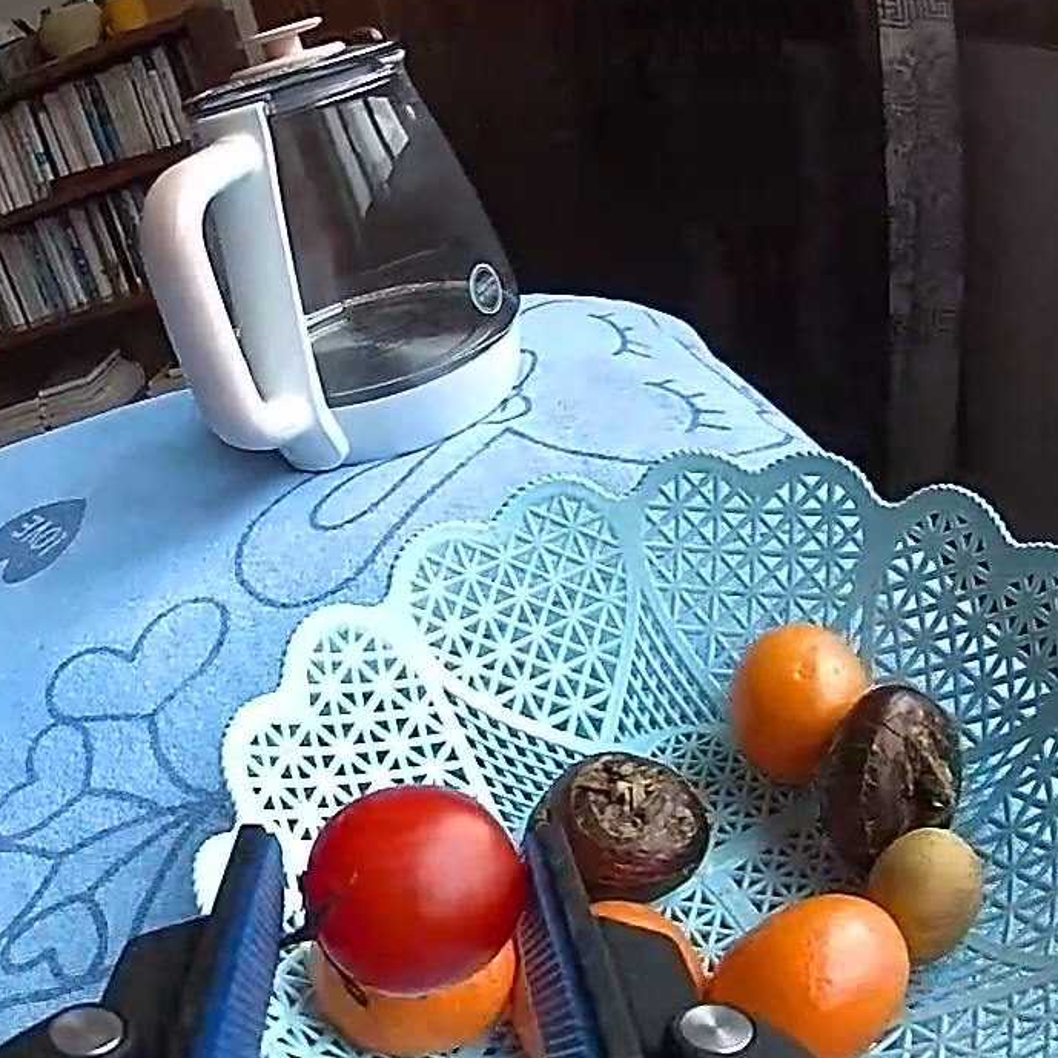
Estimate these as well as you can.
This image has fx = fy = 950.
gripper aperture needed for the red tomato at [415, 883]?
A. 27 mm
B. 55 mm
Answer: A
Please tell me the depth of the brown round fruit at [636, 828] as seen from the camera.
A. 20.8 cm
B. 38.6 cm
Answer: A
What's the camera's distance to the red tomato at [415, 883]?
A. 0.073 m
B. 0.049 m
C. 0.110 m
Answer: C
